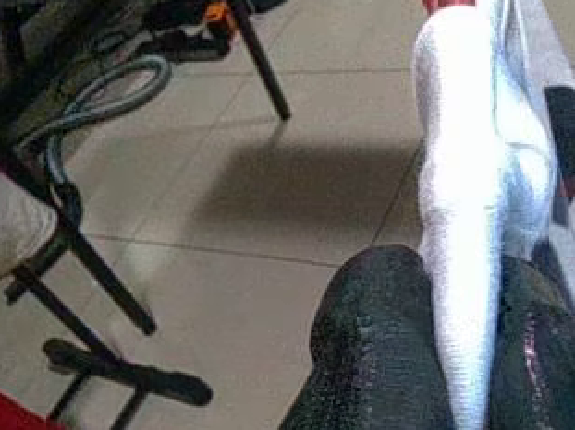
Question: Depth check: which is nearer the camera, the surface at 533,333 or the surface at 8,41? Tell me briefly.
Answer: The nearer one is the surface at 533,333.

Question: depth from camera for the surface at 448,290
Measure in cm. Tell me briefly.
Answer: That's 7.3 cm.

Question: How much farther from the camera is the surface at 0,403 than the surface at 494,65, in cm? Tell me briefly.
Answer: Looks like 91.4 cm.

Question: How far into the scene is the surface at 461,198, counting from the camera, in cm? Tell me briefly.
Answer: 7.7 cm, roughly.

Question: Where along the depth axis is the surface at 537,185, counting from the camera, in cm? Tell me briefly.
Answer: Looks like 9.5 cm.

